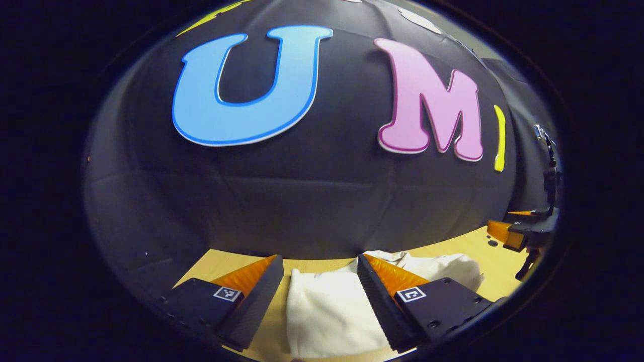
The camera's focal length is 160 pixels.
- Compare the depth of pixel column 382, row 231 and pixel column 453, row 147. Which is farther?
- pixel column 382, row 231
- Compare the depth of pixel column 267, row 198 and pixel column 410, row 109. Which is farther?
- pixel column 267, row 198
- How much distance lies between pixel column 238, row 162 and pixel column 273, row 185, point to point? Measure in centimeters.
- 8.7 cm
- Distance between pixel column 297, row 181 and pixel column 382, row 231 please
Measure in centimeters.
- 25.1 cm
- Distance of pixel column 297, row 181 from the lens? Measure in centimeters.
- 30.7 cm
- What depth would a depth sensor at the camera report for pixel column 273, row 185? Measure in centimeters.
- 30.8 cm
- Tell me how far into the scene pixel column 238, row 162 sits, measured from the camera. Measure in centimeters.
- 27.8 cm
